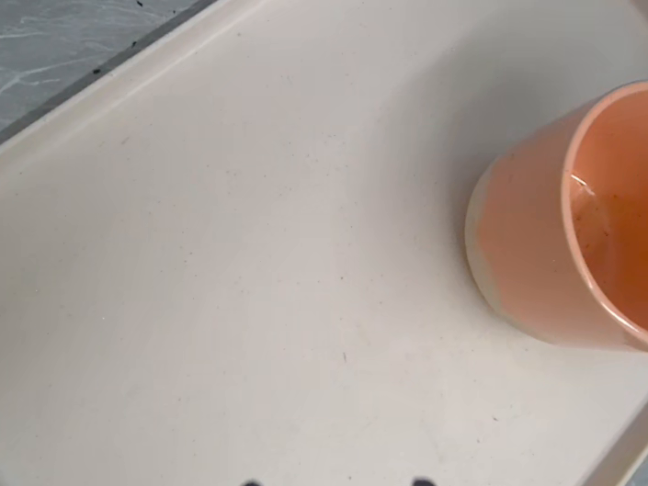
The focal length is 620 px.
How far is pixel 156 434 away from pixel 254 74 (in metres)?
0.148

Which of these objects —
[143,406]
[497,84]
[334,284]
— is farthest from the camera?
[497,84]

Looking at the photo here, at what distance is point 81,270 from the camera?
0.842 ft

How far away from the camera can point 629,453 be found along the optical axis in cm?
29.1

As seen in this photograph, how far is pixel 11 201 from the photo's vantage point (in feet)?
0.831

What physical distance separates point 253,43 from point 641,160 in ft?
0.588

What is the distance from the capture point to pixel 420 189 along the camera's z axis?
291 mm

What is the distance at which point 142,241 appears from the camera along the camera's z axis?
263mm

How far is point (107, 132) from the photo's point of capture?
0.264 m

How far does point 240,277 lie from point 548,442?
0.156 metres

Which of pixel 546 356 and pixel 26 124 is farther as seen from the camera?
pixel 546 356

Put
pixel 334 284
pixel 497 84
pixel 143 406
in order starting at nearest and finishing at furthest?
1. pixel 143 406
2. pixel 334 284
3. pixel 497 84

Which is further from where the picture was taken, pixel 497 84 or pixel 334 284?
pixel 497 84

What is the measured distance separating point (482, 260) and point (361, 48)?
0.110 metres

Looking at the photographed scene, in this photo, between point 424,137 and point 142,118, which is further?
point 424,137

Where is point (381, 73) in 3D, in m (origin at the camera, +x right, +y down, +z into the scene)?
(0.028, -0.078, 0.294)

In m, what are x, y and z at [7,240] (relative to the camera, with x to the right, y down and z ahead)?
(-0.126, -0.003, 0.252)

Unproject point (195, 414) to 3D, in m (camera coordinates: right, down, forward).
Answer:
(-0.052, 0.063, 0.260)

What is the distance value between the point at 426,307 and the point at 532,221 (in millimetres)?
77

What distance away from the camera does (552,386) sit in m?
0.294

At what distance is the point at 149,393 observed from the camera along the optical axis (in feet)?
0.844

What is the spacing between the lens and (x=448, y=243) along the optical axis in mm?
291

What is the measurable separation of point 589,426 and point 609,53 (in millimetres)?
179
